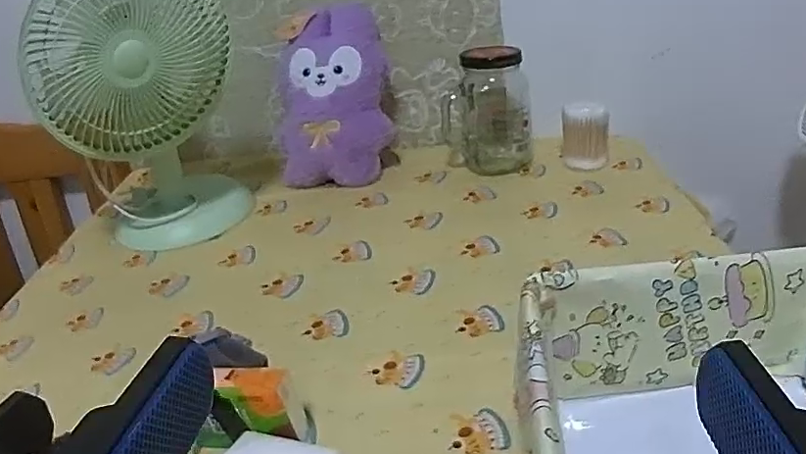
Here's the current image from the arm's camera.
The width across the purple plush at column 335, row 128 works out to 12.0 centimetres.
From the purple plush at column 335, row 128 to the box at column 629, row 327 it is 45.7 centimetres.
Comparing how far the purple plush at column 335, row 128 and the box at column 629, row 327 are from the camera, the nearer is the box.
